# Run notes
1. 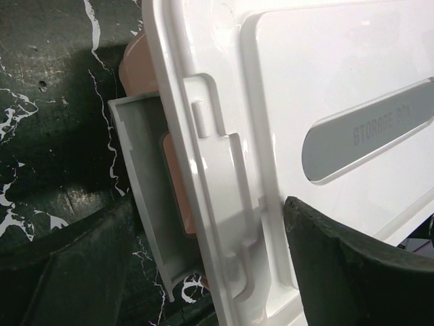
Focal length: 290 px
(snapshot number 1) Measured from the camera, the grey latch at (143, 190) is 13.3 cm away.
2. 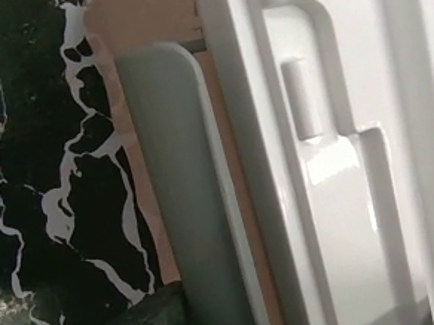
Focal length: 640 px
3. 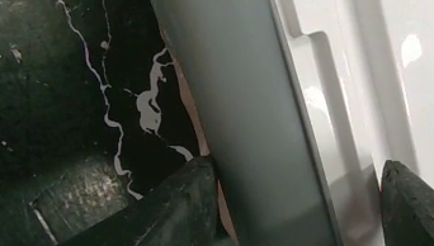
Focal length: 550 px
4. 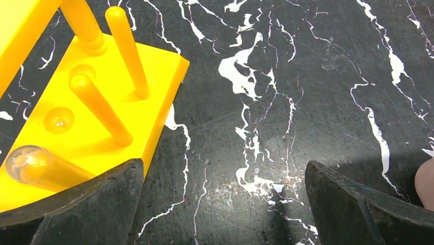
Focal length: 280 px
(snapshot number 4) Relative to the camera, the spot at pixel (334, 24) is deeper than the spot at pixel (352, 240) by 13.0 cm.
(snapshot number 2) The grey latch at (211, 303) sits 12.8 cm from the camera.
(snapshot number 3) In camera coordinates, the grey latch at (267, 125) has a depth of 12.3 cm.
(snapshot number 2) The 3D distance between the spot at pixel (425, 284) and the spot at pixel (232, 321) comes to 4.3 cm.
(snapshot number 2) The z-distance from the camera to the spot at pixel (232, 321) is 12.7 cm.
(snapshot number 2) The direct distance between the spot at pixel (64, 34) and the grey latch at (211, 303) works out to 15.8 cm.
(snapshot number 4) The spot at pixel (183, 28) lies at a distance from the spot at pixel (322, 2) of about 11.9 cm.
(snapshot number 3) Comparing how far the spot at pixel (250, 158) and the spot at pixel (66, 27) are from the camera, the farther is the spot at pixel (66, 27).
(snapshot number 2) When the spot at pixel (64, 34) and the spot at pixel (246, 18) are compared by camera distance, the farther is the spot at pixel (64, 34).
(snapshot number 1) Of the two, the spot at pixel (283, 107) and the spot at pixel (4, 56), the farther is the spot at pixel (4, 56).
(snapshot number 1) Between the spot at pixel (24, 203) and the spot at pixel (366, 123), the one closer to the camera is the spot at pixel (366, 123).
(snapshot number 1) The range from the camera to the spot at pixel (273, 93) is 13.7 cm.
